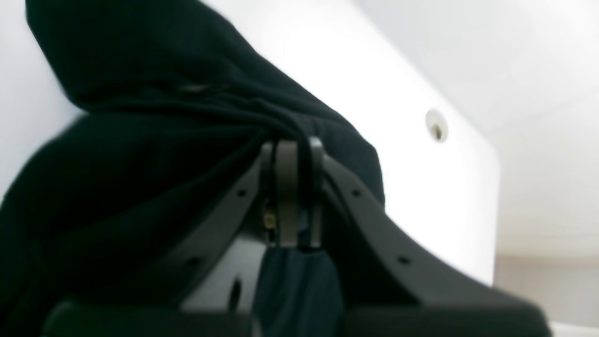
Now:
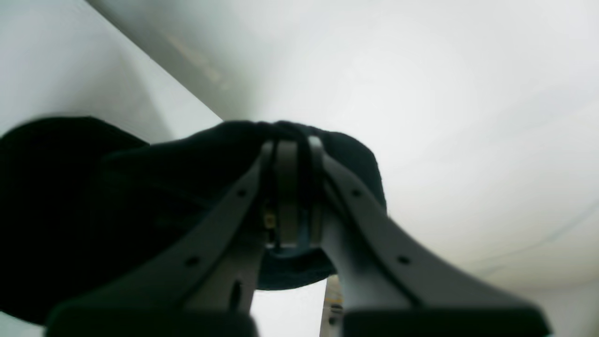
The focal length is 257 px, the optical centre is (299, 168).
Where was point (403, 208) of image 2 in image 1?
out of view
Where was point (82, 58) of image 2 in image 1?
out of view
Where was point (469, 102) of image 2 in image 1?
out of view
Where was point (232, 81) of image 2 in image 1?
out of view
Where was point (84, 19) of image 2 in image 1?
out of view
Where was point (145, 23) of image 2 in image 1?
out of view
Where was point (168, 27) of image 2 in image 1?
out of view
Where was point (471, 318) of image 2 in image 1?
on the gripper
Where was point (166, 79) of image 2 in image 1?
out of view
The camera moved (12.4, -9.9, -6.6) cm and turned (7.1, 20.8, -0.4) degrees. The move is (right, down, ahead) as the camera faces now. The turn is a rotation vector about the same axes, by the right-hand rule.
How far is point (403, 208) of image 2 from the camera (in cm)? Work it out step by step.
Match in image 1: out of view, so can't triangulate
Depth ≈ 80.0 cm
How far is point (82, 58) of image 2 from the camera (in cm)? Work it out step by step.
Match in image 1: out of view, so can't triangulate
Depth ≈ 39.3 cm
